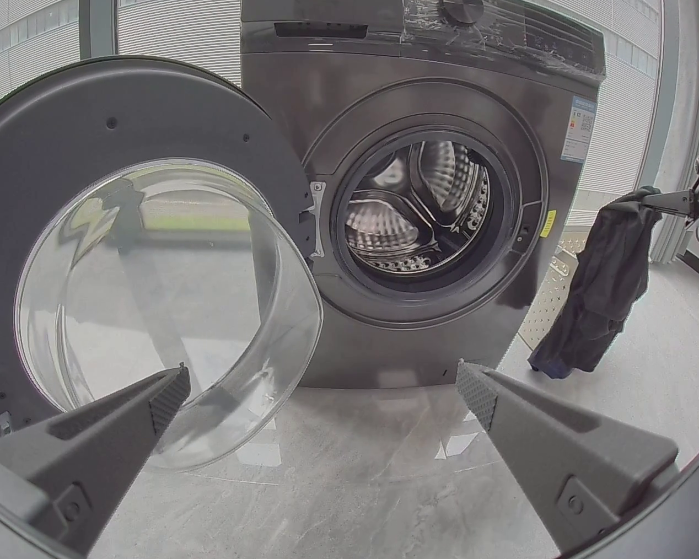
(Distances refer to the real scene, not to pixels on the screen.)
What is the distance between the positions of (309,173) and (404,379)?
545 mm

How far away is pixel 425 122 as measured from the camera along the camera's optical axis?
0.369 metres

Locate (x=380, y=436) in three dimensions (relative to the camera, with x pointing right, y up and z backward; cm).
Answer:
(7.5, -36.4, -63.9)

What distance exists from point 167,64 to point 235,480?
2.281ft

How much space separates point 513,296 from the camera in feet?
1.893

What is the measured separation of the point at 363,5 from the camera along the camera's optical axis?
0.254 meters

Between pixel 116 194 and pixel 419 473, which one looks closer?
pixel 116 194

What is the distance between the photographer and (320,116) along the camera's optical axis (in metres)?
0.346

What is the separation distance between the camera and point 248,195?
10.54 inches

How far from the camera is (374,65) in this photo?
0.307 meters

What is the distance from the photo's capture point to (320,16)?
0.841 feet

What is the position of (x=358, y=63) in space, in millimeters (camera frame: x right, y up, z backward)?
(17, 275, -304)

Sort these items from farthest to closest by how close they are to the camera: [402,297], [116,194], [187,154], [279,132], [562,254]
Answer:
[562,254], [402,297], [279,132], [187,154], [116,194]

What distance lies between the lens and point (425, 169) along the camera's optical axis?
695 mm

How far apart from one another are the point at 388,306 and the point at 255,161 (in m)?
0.384

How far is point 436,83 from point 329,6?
0.176 meters

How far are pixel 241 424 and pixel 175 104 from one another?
0.320 metres

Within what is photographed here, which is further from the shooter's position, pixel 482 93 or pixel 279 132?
pixel 482 93

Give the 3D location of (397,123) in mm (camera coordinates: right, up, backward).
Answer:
(72, 218, -367)

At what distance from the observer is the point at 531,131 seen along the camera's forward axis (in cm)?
37.6

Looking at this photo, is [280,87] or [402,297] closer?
[280,87]

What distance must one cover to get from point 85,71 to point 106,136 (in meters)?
0.052

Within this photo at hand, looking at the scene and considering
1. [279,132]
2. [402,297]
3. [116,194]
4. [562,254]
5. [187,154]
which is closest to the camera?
[116,194]
